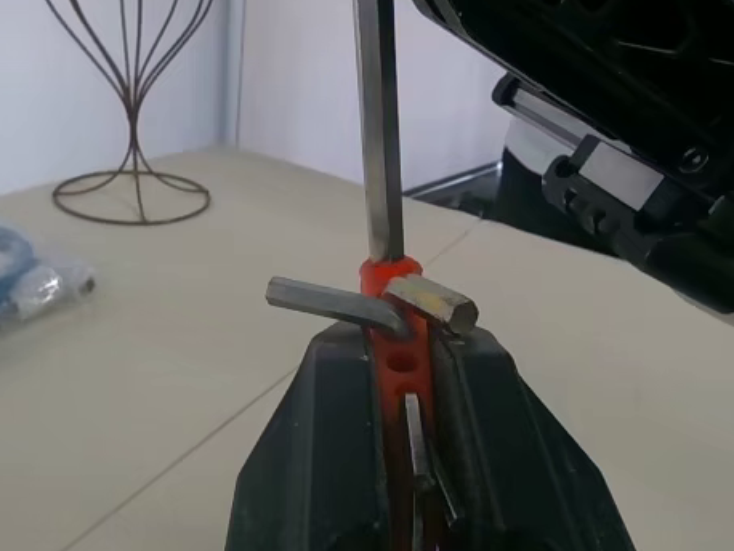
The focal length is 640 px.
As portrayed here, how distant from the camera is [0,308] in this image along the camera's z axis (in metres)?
0.405

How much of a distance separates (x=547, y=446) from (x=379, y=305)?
2.9cm

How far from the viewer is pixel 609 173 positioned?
0.111m

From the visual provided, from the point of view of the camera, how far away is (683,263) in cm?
10.3

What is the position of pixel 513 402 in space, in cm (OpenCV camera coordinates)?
(1.6, 1.4, 7.0)

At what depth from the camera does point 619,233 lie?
0.107 m

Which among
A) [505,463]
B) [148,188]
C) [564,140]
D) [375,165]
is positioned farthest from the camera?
[148,188]

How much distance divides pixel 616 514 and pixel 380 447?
0.024 m

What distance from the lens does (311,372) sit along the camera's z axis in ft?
0.246

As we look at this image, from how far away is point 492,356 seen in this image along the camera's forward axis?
0.078 metres

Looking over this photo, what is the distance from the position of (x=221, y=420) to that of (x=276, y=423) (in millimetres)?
304

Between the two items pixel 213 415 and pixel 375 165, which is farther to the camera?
pixel 213 415

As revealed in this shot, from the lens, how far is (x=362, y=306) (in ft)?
0.279

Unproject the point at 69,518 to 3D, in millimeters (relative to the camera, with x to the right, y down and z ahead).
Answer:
(-136, 112, 281)

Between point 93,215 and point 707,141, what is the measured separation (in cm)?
60.3

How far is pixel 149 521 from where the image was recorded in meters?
0.286

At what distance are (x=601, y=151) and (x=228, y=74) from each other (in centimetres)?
111.1

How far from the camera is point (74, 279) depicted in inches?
17.80

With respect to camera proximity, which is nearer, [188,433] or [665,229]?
[665,229]

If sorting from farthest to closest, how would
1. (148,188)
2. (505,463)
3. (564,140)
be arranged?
(148,188)
(564,140)
(505,463)

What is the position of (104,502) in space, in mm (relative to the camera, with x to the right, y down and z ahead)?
(-124, 108, 292)

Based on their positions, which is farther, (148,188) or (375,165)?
(148,188)

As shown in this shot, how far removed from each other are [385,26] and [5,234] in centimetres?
49.5
